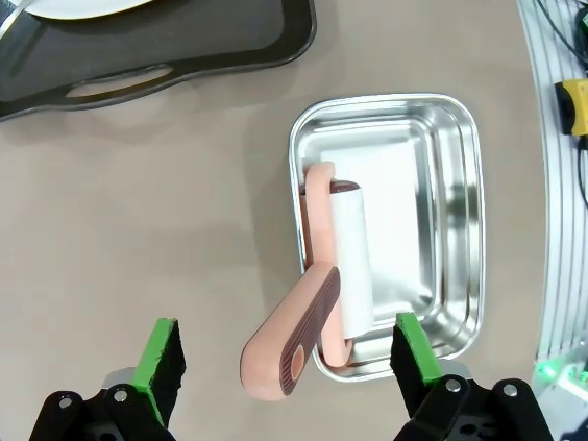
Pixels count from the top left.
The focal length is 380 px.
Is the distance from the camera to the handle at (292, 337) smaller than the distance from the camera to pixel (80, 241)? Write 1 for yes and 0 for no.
1
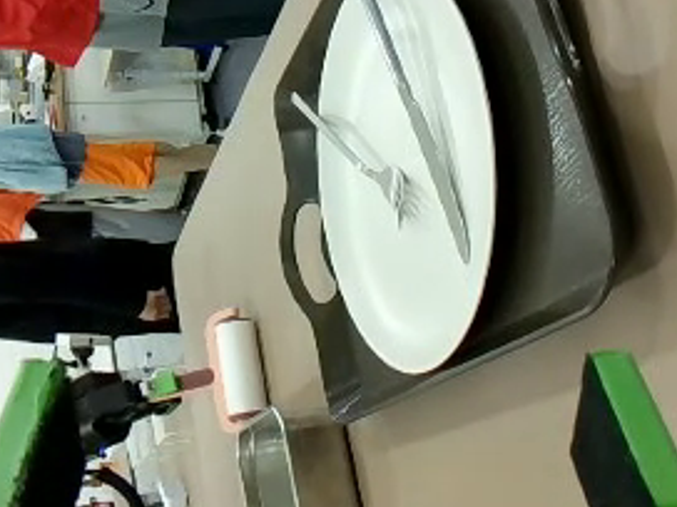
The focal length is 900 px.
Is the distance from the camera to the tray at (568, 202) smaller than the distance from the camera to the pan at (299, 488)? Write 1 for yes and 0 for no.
1
